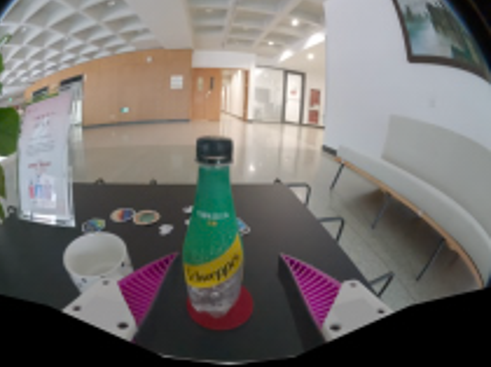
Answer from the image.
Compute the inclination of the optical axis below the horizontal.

21°

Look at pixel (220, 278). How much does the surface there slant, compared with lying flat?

89°

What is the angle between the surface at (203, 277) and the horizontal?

89°

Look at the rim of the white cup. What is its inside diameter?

8 centimetres

